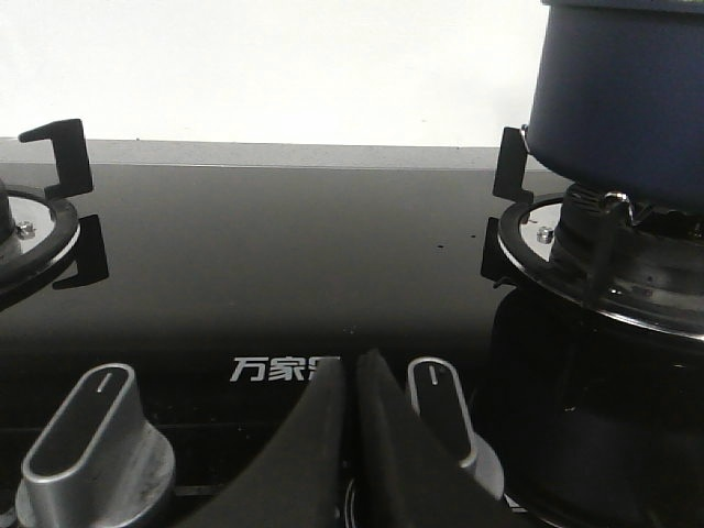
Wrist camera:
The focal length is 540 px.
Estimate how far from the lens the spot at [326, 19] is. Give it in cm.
50.4 cm
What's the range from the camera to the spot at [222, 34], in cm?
50.4 cm
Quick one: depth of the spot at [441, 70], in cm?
53.1 cm
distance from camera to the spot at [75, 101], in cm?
52.4 cm
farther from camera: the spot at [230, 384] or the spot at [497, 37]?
the spot at [497, 37]
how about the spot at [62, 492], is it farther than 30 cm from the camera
no
